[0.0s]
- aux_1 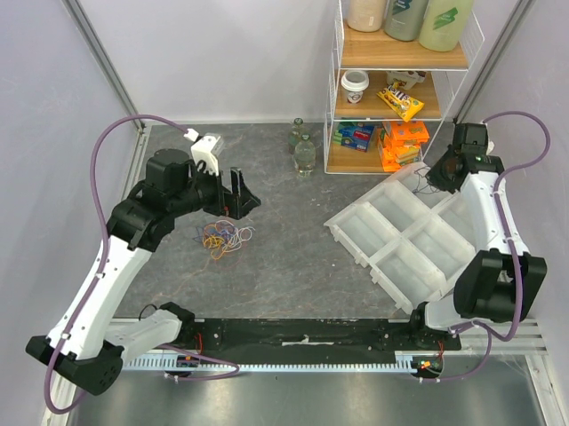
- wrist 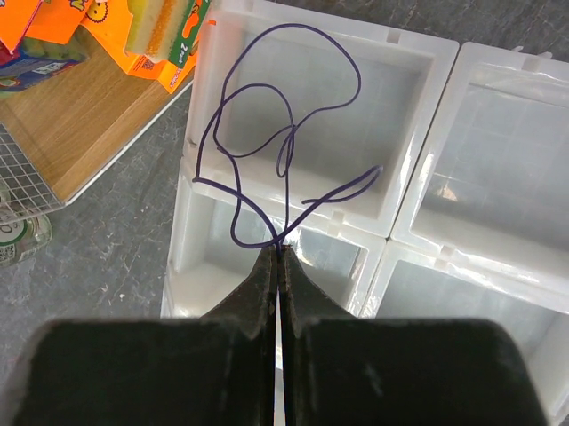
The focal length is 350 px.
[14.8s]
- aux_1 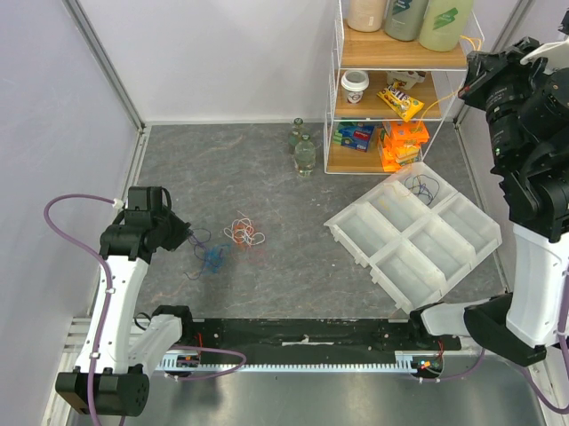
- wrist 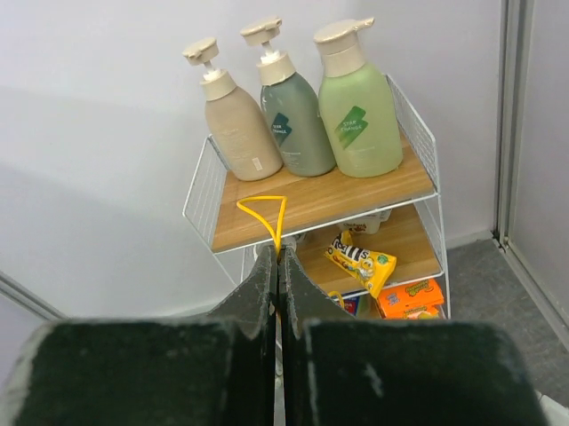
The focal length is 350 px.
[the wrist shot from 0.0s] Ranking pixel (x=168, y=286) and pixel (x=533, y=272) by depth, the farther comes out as pixel (x=168, y=286).
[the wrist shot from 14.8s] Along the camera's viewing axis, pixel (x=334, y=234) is 625 millimeters out.
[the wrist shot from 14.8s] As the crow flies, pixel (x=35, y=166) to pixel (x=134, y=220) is 215 millimeters.
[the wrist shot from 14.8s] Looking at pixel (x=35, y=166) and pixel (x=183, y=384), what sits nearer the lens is pixel (x=183, y=384).
